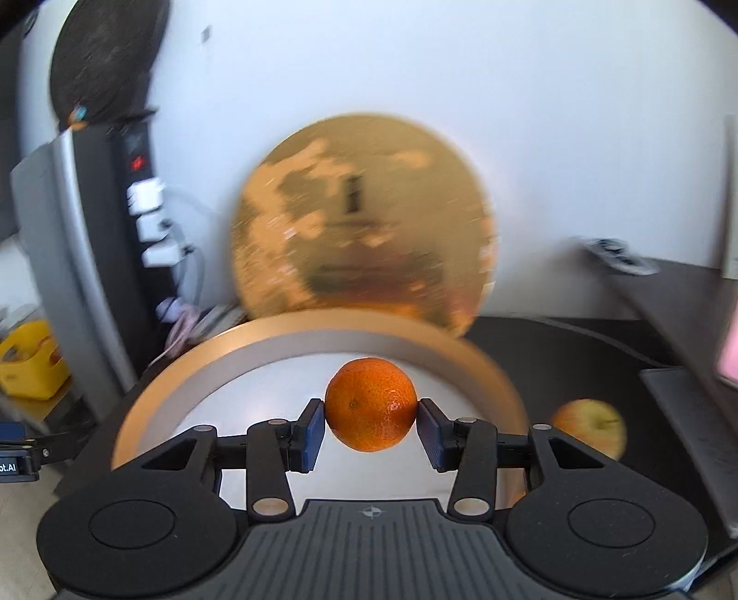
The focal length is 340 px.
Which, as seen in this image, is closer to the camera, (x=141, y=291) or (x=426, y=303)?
(x=426, y=303)

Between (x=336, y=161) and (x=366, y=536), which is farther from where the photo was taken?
(x=336, y=161)

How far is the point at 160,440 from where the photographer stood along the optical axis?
30.4 centimetres

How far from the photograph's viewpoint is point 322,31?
0.361m

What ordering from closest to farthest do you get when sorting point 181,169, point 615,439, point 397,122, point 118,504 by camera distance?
1. point 118,504
2. point 615,439
3. point 397,122
4. point 181,169

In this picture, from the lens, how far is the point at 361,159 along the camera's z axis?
40.4cm

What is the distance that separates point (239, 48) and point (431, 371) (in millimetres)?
559

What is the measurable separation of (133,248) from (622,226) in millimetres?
806

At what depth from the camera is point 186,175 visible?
0.490m

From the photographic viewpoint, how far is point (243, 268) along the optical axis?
45.5 centimetres

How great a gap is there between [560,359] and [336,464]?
13.18 inches

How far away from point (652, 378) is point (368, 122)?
0.527 m

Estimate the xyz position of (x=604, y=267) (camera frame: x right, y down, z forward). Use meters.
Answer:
(0.323, -0.079, 0.401)

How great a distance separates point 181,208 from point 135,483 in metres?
0.602

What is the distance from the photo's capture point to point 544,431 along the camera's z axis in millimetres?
85

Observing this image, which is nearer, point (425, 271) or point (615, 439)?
point (615, 439)

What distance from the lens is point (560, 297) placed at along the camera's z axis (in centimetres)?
52.0

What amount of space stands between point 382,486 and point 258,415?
0.533ft

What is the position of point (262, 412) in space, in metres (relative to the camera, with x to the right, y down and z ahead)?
(-0.123, 0.099, 0.357)

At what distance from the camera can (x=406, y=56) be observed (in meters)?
0.374

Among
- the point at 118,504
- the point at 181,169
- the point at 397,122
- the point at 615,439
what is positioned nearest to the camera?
the point at 118,504

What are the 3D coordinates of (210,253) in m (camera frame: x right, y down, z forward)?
(-0.297, -0.126, 0.564)

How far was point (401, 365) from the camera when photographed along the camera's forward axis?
0.412m
